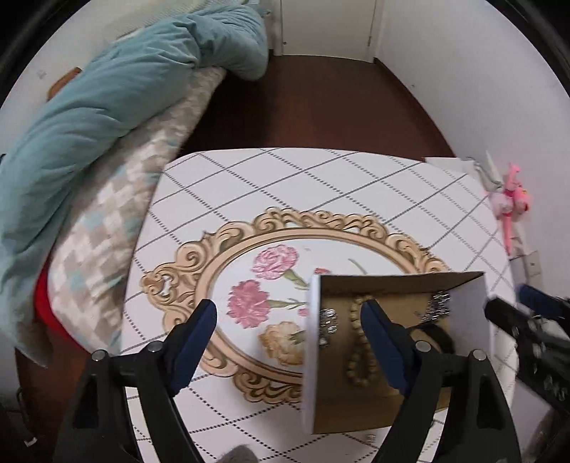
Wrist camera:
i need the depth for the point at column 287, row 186 That's 26.9 cm.
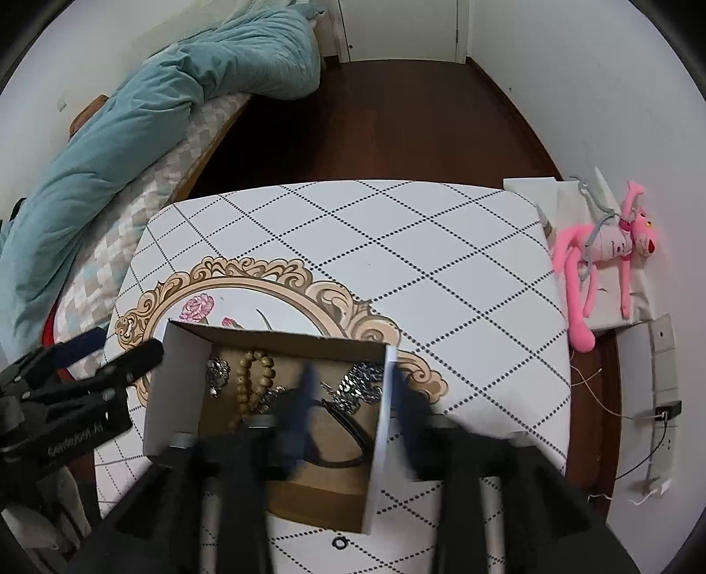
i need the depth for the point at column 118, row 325 That's 27.8 cm.
